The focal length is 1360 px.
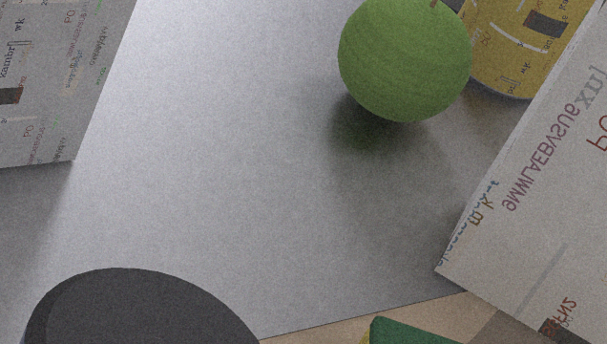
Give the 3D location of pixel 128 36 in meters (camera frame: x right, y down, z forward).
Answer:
(-0.085, -0.065, 0.658)

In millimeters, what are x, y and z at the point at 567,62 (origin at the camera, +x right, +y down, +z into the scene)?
(106, -44, 543)

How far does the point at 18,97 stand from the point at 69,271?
0.230 ft

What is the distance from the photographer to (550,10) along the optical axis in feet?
2.362

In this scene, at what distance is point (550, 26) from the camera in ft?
2.381

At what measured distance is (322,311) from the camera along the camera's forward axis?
563mm

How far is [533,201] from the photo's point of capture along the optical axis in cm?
57.8

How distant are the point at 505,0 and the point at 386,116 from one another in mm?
106

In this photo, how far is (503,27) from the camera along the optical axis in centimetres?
73.3

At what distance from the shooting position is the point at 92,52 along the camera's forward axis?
0.531 meters

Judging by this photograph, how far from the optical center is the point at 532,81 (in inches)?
29.54

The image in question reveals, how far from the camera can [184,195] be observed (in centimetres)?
58.4

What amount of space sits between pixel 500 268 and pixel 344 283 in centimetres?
7.2

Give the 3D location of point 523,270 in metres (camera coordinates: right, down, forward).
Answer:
(0.097, 0.044, 0.597)

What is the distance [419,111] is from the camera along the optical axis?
0.668 meters
